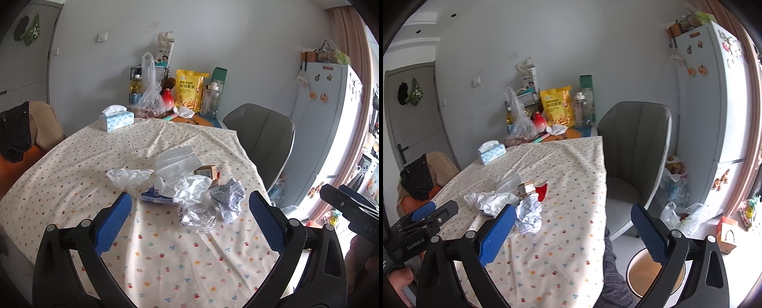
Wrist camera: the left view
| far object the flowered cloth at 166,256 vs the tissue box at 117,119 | tissue box |
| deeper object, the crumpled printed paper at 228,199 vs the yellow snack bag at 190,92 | yellow snack bag |
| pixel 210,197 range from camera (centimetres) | 23.9 |
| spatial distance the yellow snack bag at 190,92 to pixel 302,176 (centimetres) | 107.6 |
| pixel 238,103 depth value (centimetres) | 109.9 |
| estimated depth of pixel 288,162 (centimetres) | 111.0 |
